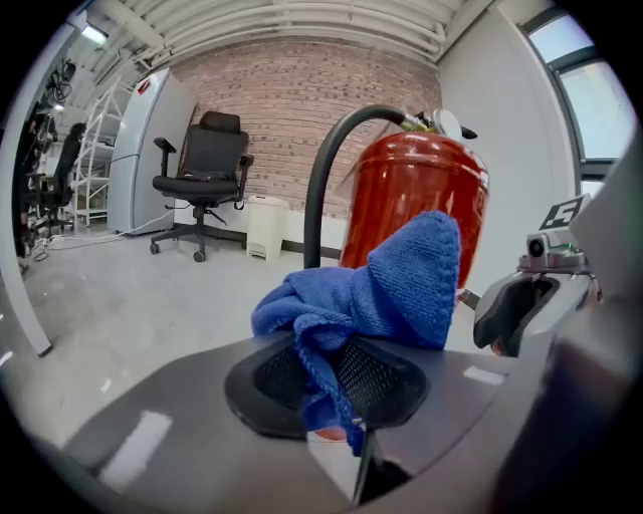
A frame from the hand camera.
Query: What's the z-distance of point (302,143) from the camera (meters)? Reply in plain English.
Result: Along the camera's viewing axis, point (302,143) is 1.130 m out.
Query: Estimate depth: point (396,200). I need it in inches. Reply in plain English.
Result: From where the picture was taken, point (396,200) is about 3.7 in away.
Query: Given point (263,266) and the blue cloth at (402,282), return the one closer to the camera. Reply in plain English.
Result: Between the blue cloth at (402,282) and point (263,266), the nearer to the camera turns out to be the blue cloth at (402,282).
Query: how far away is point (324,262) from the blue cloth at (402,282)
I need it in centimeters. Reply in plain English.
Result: The distance from the blue cloth at (402,282) to point (324,262) is 111.5 cm.
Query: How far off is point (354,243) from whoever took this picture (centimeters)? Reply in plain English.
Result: Point (354,243) lies at roughly 12.5 cm from the camera.
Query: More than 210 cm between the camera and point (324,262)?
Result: no
